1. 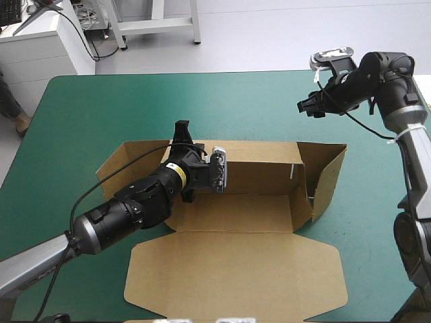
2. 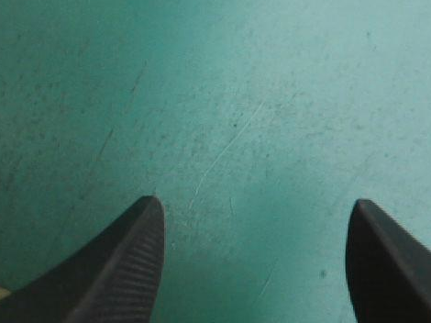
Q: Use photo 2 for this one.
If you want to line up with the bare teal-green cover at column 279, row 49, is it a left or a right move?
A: right
